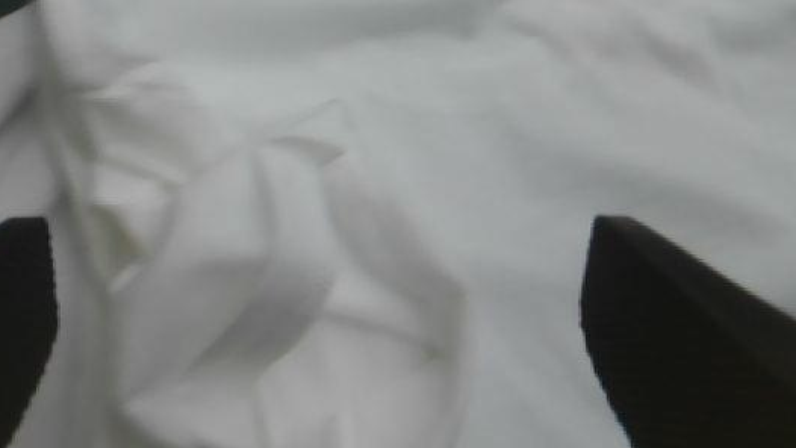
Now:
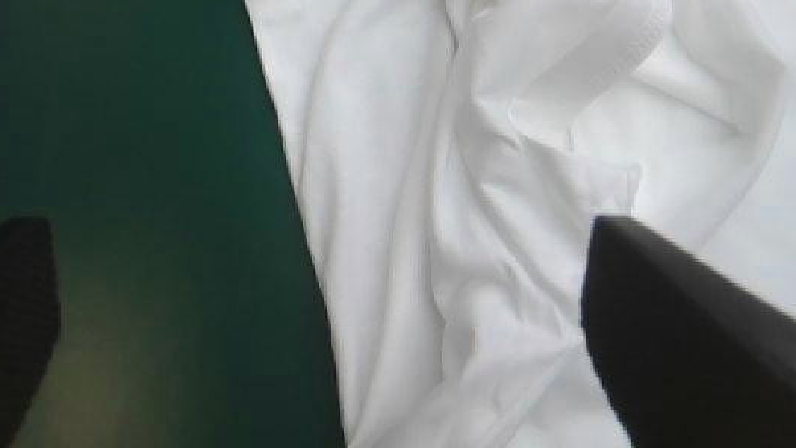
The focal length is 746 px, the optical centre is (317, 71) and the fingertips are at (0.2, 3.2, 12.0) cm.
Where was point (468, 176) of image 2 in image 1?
out of view
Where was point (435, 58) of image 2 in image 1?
[82, 322]
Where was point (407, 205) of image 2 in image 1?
out of view
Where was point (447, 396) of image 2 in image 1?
out of view
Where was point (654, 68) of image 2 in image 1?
[338, 298]
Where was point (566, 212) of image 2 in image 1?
out of view
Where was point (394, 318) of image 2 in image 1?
out of view
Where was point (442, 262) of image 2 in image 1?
out of view
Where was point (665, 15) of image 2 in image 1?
[330, 266]
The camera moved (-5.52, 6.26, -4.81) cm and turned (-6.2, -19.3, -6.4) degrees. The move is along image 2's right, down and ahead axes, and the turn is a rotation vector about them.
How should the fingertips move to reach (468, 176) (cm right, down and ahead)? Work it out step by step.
Same point in image 1: out of view, so can't triangulate
Depth: about 28.8 cm
Right of the camera = (x - centre x) * depth / focal length = (468 - 317) * 28.8 / 746 = 5.8 cm
Down from the camera = (y - centre y) * depth / focal length = (176 - 71) * 28.8 / 746 = 4.1 cm
Offset = (right, down, depth) - fingertips = (5.8, 4.1, 28.8) - (0.2, 3.2, 12.0) = (5.6, 0.9, 16.8) cm
Between the fingers? no
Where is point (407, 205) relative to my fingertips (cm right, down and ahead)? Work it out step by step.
Same point in image 1: out of view, so can't triangulate
Depth: about 29.7 cm
Right of the camera = (x - centre x) * depth / focal length = (407 - 317) * 29.7 / 746 = 3.6 cm
Down from the camera = (y - centre y) * depth / focal length = (205 - 71) * 29.7 / 746 = 5.3 cm
Offset = (right, down, depth) - fingertips = (3.6, 5.3, 29.7) - (0.2, 3.2, 12.0) = (3.4, 2.1, 17.7) cm
Between the fingers? no
